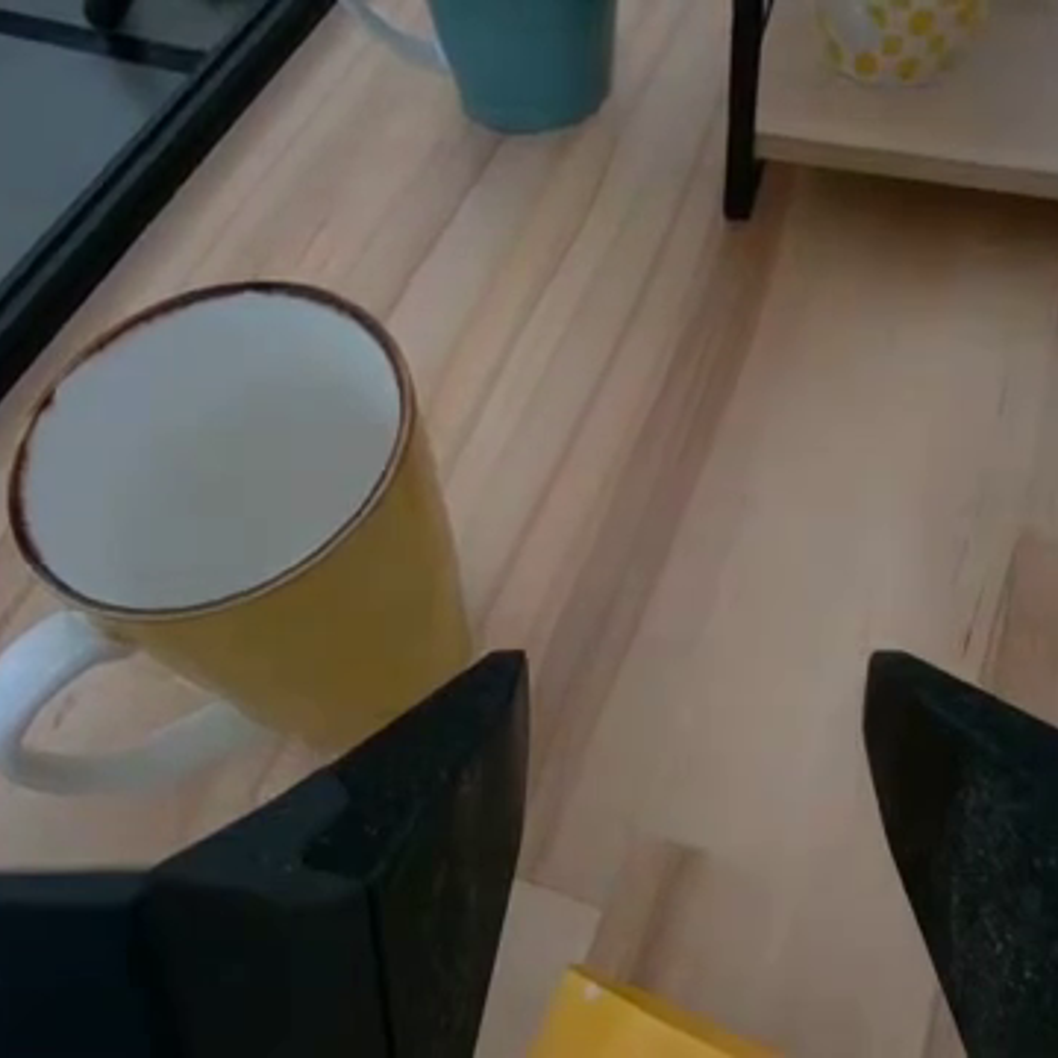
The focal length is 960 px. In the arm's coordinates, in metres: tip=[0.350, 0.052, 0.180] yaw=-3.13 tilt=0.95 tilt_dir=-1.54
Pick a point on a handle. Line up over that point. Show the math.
Handle: pixel (63, 648)
Going straight down, the gripper lands at: (690, 988)
Offset right in the picture ≈ -0.139 m
Offset up in the picture ≈ 0.054 m
Picture right, in the arm's axes = (cos(yaw), sin(yaw)) = (cos(-3.13), sin(-3.13)) = (-1.000, -0.012)
Picture up, in the arm's axes = (-sin(yaw), cos(yaw)) = (0.012, -1.000)
Move = offset right * picture right + offset up * picture up = -0.139 * (-1.000, -0.012) + 0.054 * (0.012, -1.000) = (0.140, -0.052) m
New position = tip + move = (0.350, 0.052) + (0.140, -0.052) = (0.490, 0.000) m
Length of the move = sqrt(0.140^2 + (-0.052)^2) = 0.149 m
Lined up already (within 0.02 m)? 0.149 >= 0.02, so no
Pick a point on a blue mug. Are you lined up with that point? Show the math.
Blue mug: pixel (524, 48)
Going straight down, the gripper lands at: (690, 988)
Offset right in the picture ≈ -0.058 m
Offset up in the picture ≈ 0.358 m
Picture right, in the arm's axes = (cos(yaw), sin(yaw)) = (cos(-3.13), sin(-3.13)) = (-1.000, -0.012)
Picture up, in the arm's axes = (-sin(yaw), cos(yaw)) = (0.012, -1.000)
Move = offset right * picture right + offset up * picture up = -0.058 * (-1.000, -0.012) + 0.358 * (0.012, -1.000) = (0.062, -0.357) m
New position = tip + move = (0.350, 0.052) + (0.062, -0.357) = (0.412, -0.305) m
Length of the move = sqrt(0.062^2 + (-0.357)^2) = 0.362 m
Lined up (within 0.02 m)? 0.362 >= 0.02, so no
